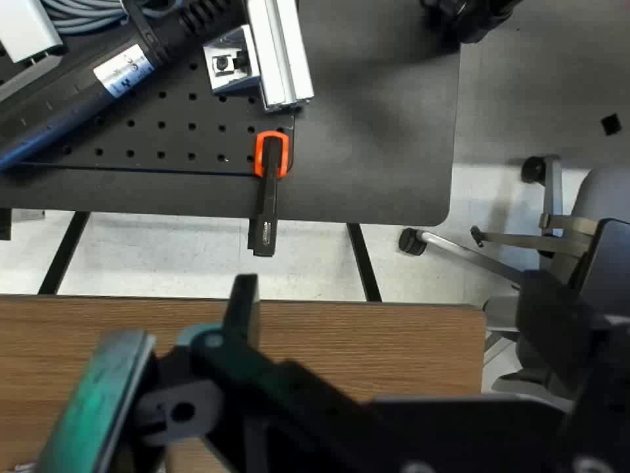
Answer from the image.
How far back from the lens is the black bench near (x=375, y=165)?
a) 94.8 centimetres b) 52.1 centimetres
b) 52.1 centimetres
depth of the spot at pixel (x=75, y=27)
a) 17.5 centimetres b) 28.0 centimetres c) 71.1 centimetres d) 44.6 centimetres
d) 44.6 centimetres
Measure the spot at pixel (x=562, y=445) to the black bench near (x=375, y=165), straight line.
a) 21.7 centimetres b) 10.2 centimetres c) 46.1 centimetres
c) 46.1 centimetres
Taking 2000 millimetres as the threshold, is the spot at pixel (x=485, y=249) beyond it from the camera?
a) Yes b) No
b) No
